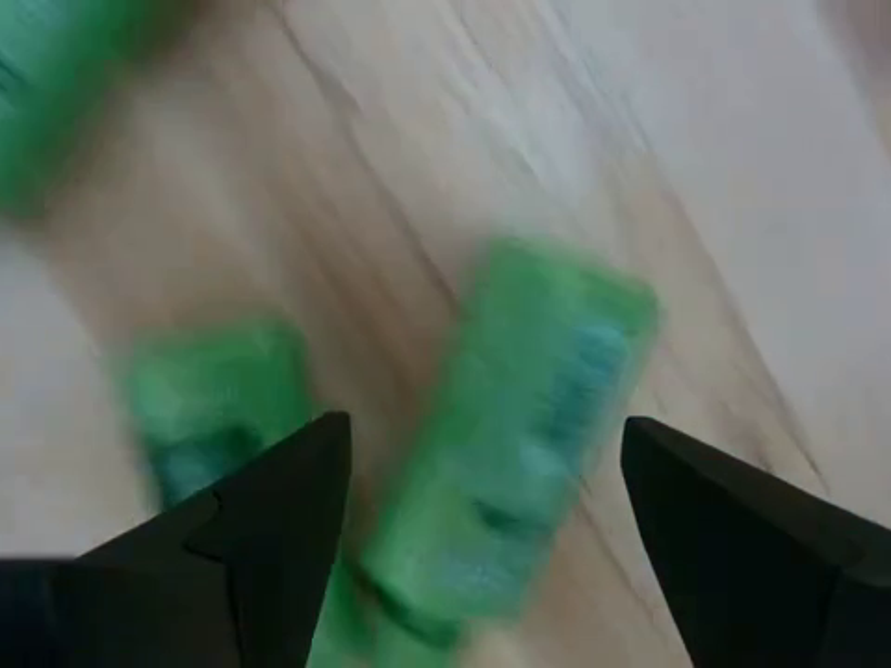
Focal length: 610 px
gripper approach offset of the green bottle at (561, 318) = 1.6 centimeters
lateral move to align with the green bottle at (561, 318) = 1.4 centimeters to the right
